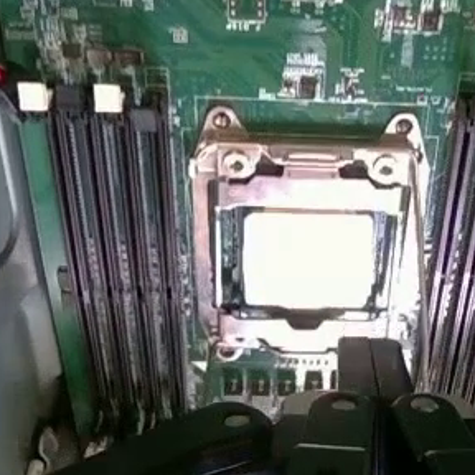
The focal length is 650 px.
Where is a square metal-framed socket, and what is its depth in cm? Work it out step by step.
Pixel: (309, 225)
Opposite edges: (194, 227), (423, 237)
Span in the image = √((423 - 194)² + (237 - 227)²) = 229 px
True span ≈ 7.7 cm
Depth = focal length × true span / span in the image = 650 × 7.7 / 229 = 21.9 cm
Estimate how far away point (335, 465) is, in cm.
8.8
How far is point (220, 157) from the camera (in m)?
0.201
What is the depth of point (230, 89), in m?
0.196
